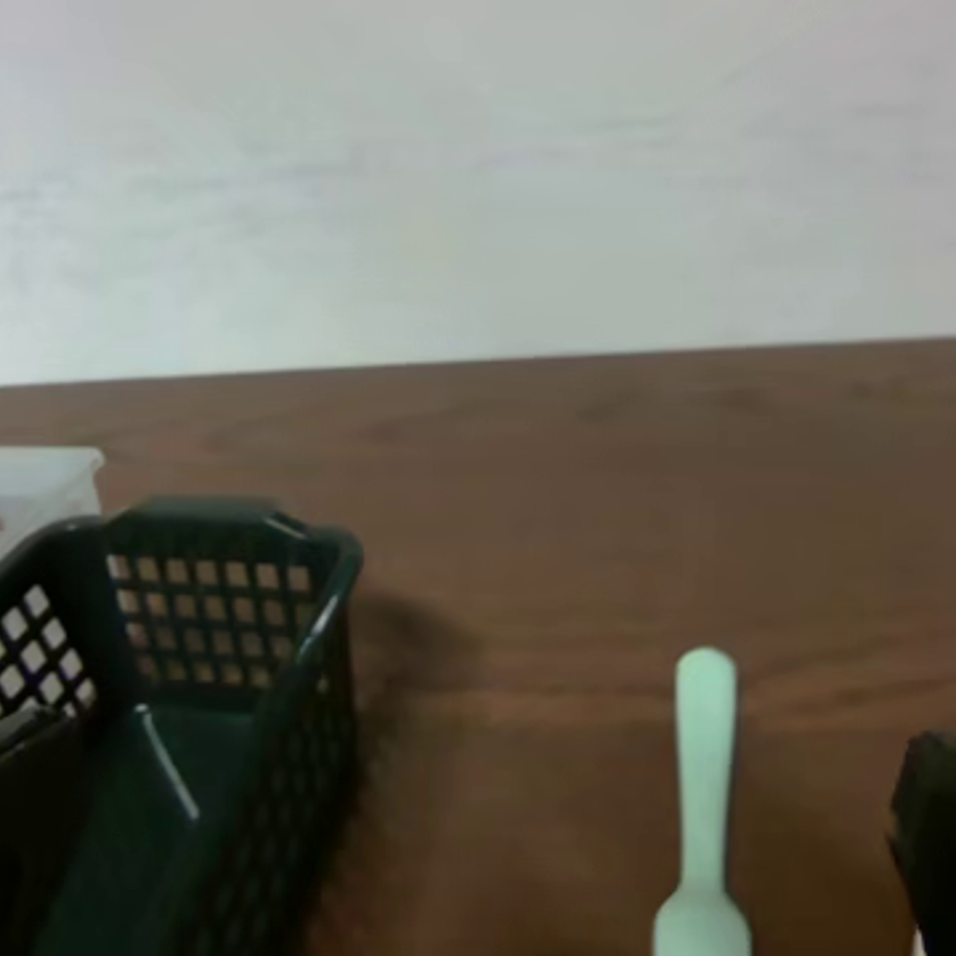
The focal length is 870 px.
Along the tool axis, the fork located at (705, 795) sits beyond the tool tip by 15cm.
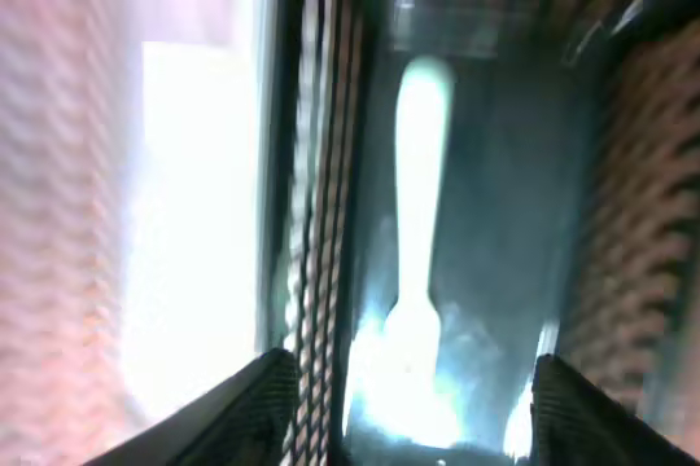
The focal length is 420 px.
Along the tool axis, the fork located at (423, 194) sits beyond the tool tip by 10cm.
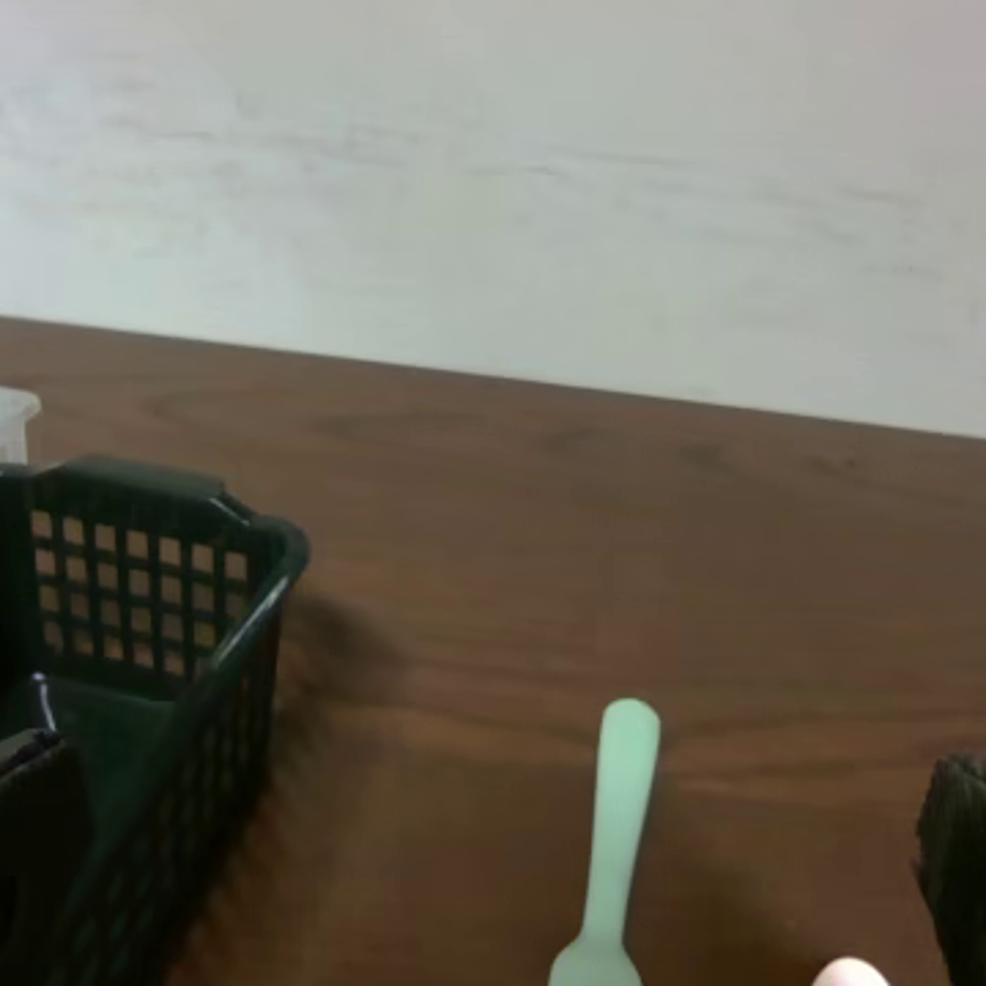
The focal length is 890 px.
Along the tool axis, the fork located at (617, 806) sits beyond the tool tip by 16cm.
